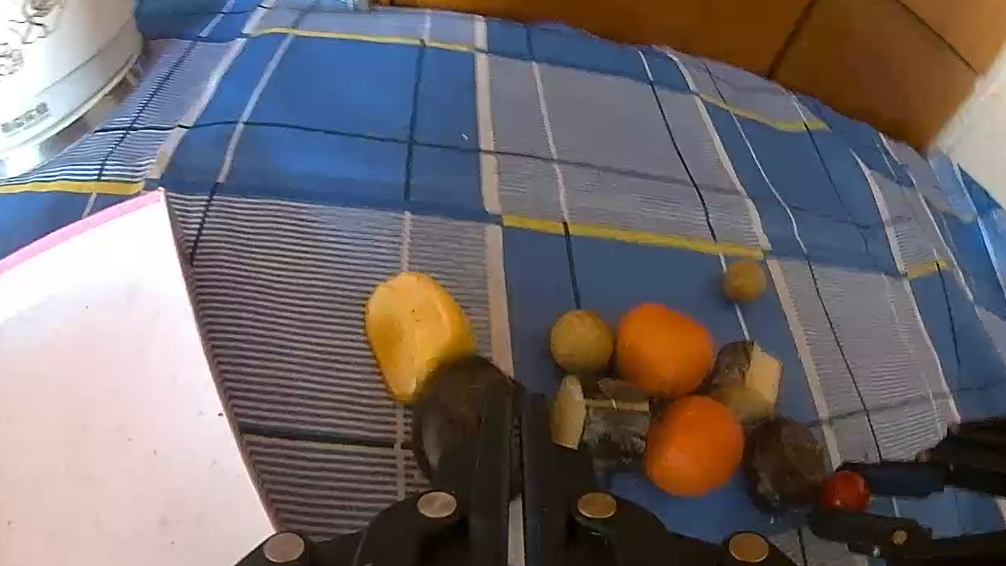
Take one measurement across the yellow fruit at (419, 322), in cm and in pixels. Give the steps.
Actual span: about 3.7 cm
Edges: (375, 359), (452, 297)
Span in the image = sqrt((452 - 375)^2 + (359 - 297)^2) = 99 px
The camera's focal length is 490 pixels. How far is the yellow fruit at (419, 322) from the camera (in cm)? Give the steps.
Depth = focal length * actual span / span in the image = 490 * 3.7 / 99 = 18.3 cm
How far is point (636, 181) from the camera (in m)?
0.28
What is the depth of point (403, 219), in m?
0.22
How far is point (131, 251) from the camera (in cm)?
16.1
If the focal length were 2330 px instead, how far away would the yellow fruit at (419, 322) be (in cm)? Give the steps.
Depth = focal length * actual span / span in the image = 2330 * 3.7 / 99 = 87.1 cm
